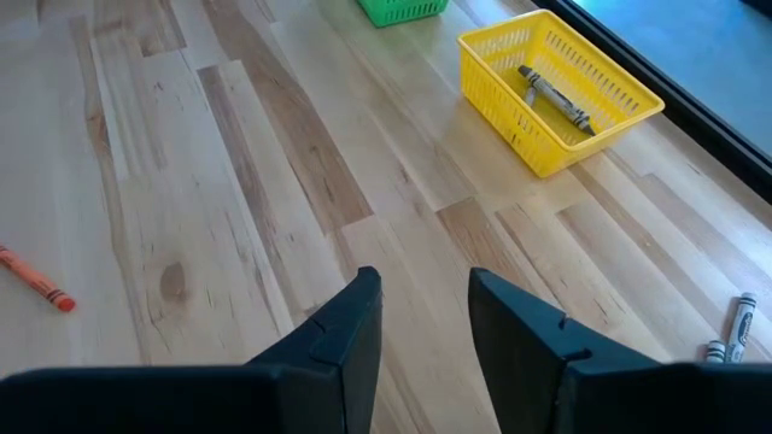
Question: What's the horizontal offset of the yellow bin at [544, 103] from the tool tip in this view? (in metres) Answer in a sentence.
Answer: The lateral move that lines the hand up with the yellow bin at [544, 103] is 0.139 m to the right.

